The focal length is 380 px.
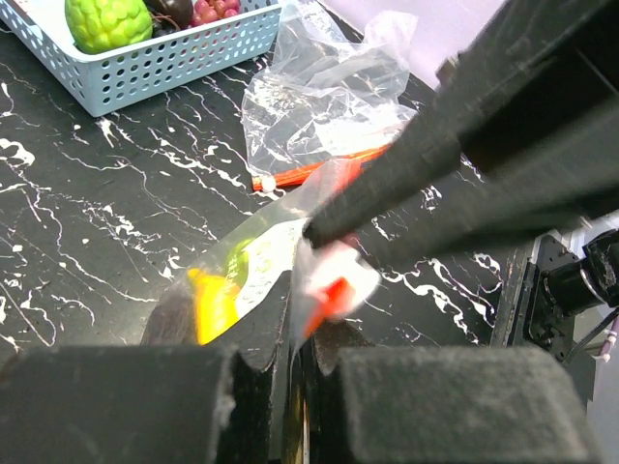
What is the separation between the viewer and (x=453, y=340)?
0.429 m

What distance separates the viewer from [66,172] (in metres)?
0.346

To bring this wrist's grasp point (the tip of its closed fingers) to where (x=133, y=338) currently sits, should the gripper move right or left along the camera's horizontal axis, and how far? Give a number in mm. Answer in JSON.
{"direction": "left", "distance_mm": 135}

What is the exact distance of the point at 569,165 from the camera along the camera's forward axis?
0.085 metres

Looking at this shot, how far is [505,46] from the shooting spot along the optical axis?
8.8 cm

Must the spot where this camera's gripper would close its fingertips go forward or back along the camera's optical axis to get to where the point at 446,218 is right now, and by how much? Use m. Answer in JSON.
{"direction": "back", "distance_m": 0.056}

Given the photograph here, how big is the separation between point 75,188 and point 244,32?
0.864 feet

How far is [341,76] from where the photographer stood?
17.10 inches

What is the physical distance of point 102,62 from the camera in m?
0.326

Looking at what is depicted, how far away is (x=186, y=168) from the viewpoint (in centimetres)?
39.7

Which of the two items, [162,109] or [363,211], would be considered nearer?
[363,211]

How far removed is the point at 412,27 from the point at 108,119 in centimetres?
37.3

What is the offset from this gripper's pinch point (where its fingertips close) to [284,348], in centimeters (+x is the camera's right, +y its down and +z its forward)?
(-0.2, 0.5, -7.0)

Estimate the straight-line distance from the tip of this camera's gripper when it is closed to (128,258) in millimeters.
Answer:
238

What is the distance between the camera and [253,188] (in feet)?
1.360

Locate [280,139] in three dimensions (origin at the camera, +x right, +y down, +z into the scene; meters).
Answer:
(-0.026, -0.109, 0.434)

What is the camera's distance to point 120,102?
387mm

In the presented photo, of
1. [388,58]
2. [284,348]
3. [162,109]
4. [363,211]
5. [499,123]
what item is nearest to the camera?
[284,348]

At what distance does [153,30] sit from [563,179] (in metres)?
0.432

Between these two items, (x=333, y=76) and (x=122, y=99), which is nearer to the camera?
(x=122, y=99)

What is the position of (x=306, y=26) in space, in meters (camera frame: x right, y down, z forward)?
(0.004, -0.222, 0.401)

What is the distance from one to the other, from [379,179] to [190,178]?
0.328 m

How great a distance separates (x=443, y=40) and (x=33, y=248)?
66.9 centimetres

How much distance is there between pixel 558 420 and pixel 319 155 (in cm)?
43.9

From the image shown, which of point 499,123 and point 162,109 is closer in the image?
point 499,123

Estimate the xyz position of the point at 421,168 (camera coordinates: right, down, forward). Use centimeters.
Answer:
(3.2, -1.8, 10.2)

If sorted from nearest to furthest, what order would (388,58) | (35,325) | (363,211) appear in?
1. (363,211)
2. (35,325)
3. (388,58)
